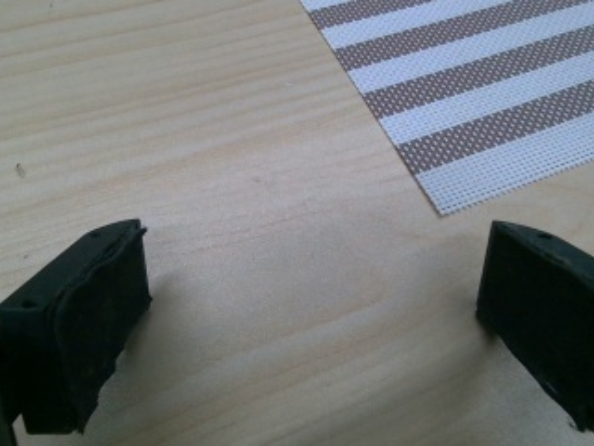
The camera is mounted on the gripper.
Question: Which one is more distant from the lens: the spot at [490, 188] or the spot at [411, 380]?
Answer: the spot at [490, 188]

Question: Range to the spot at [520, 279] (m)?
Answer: 0.078 meters

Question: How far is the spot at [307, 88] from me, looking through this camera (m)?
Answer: 0.134 meters

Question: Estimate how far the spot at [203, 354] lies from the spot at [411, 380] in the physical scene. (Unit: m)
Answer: 0.048 meters

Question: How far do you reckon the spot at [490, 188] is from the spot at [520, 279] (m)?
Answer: 0.045 meters

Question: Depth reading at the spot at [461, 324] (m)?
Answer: 0.098 meters

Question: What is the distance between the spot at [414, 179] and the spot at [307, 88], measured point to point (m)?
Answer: 0.047 meters

